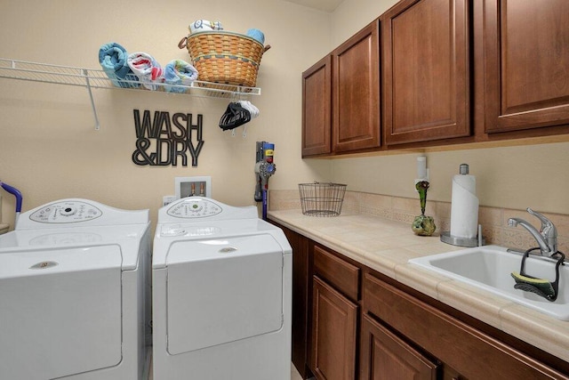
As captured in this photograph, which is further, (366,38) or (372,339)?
(366,38)

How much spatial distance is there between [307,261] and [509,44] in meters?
1.33

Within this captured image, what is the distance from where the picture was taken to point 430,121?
1231 mm

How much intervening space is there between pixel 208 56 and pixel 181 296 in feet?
4.61

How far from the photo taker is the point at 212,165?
211 cm

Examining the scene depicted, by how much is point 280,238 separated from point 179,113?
1.20 m

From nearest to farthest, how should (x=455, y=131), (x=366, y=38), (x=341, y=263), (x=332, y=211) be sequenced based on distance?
(x=455, y=131)
(x=341, y=263)
(x=366, y=38)
(x=332, y=211)

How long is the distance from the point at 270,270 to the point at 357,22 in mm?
1960

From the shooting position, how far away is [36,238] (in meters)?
1.31

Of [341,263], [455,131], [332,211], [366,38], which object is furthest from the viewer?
[332,211]

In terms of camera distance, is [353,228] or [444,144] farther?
[353,228]

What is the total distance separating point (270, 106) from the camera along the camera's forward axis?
2281 millimetres

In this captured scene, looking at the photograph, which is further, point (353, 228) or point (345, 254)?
point (353, 228)

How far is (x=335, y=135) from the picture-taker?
1.90 metres

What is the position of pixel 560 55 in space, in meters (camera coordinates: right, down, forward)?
(0.81, -0.39, 0.82)

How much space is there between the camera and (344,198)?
2.42 metres

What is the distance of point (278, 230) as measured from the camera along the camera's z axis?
5.10ft

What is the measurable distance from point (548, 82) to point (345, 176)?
62.7 inches

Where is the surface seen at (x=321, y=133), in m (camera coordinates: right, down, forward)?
(0.27, -0.42, 2.08)

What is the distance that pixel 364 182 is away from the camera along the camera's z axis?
2.18 m

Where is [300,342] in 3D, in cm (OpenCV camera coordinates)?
(10, 96, 177)

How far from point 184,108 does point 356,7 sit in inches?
60.1

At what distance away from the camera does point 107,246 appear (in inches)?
47.8
